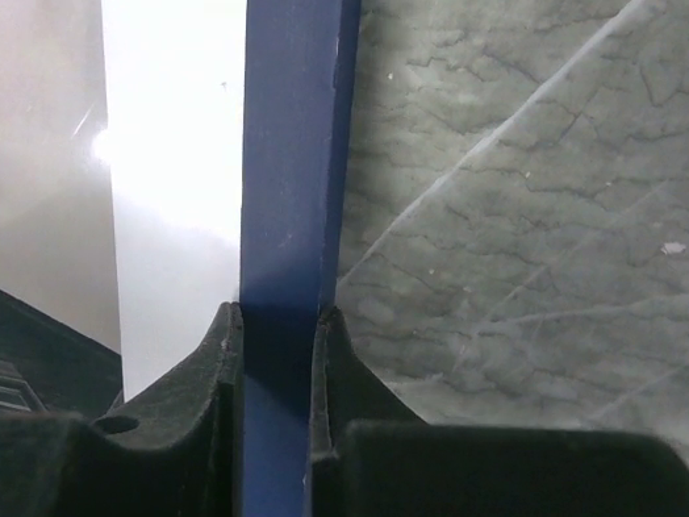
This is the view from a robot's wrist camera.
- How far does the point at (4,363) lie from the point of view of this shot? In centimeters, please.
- Approx. 18.0 cm.
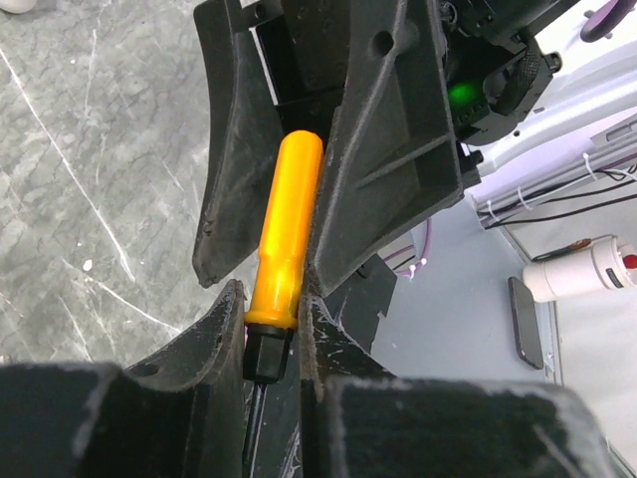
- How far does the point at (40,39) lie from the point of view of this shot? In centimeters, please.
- Approx. 31.7 cm.
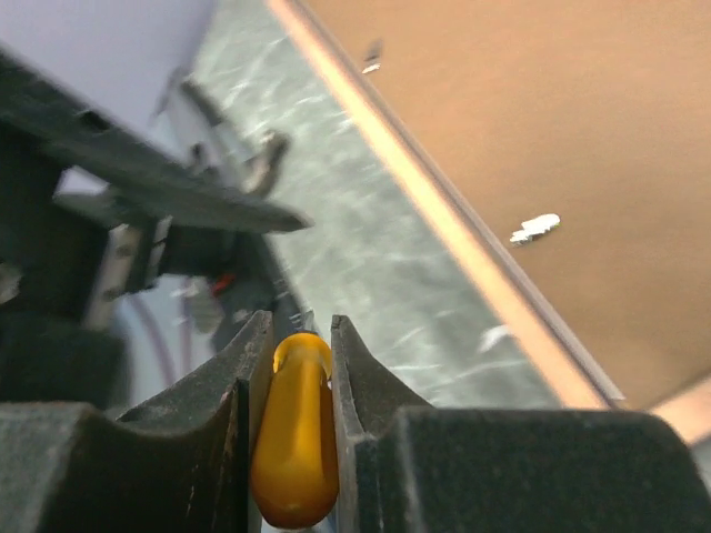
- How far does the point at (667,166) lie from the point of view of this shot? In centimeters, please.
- Approx. 20.1 cm.
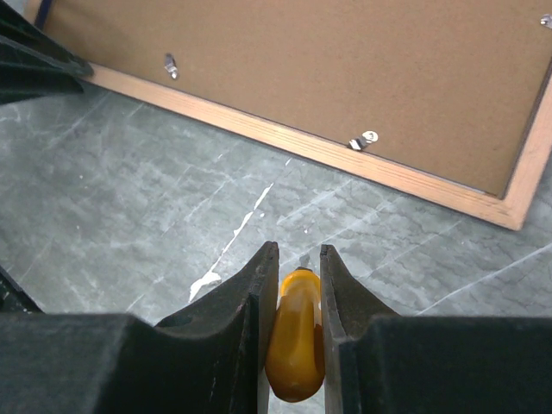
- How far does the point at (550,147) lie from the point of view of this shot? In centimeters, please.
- Approx. 21.7 cm.
